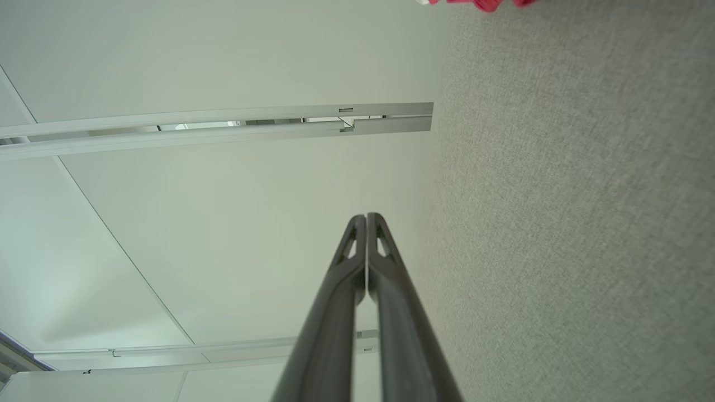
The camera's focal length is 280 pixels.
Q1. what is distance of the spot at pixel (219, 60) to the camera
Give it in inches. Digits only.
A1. 24.0

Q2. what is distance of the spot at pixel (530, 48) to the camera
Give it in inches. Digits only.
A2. 6.9

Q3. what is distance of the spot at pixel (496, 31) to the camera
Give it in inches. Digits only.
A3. 8.3

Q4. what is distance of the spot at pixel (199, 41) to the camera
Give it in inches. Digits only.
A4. 23.0

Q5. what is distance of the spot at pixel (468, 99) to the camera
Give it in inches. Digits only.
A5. 10.4

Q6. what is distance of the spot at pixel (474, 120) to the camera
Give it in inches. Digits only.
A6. 9.9

